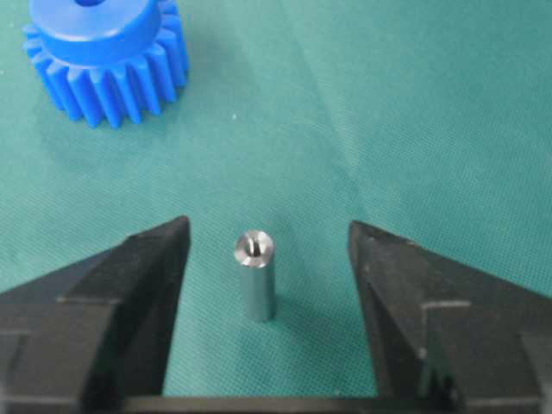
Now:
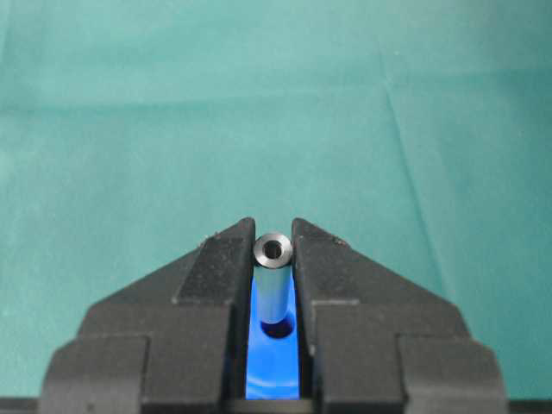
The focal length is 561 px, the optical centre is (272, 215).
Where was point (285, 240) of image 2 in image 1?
moved
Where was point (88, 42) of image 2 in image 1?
out of view
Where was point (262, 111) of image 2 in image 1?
out of view
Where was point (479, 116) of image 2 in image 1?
out of view
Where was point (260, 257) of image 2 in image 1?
moved
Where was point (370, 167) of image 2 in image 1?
out of view
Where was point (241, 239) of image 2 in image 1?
on the gripper
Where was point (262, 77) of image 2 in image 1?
out of view
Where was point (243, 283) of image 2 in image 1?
on the gripper
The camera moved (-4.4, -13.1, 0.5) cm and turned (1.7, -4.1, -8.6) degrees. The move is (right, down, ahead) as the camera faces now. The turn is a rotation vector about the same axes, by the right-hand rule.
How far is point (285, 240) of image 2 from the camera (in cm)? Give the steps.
Same point in image 1: it moved, so can't triangulate
Estimated depth ≈ 14.3 cm
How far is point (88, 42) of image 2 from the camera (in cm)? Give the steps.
Same point in image 1: out of view, so can't triangulate
Estimated depth ≈ 35.9 cm
